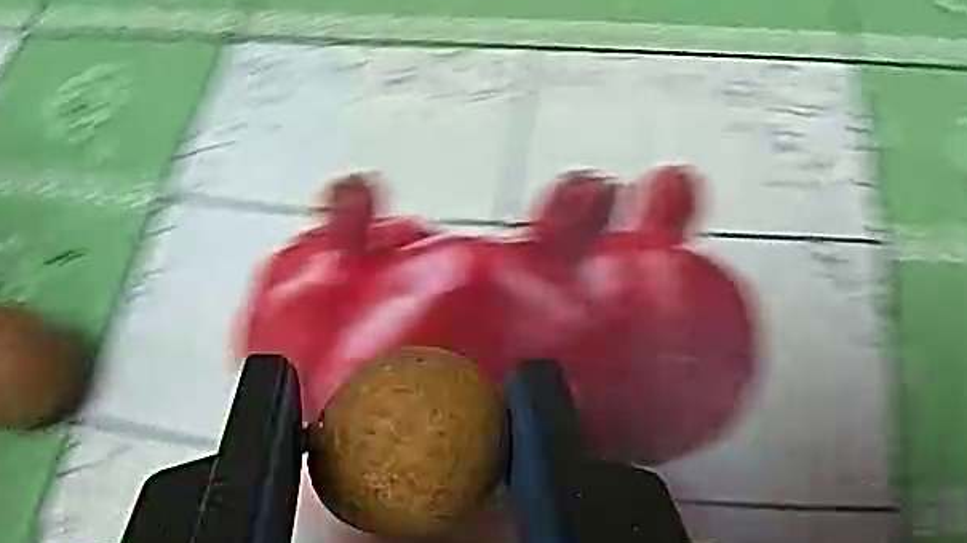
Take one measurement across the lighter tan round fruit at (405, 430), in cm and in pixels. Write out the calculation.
Real size ~ 2.3 cm
Opposite edges: (405, 348), (405, 537)
Size in the image = 537 - 348 = 189 px
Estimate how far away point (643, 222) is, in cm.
17.1
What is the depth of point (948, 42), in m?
0.18
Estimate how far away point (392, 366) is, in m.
0.12
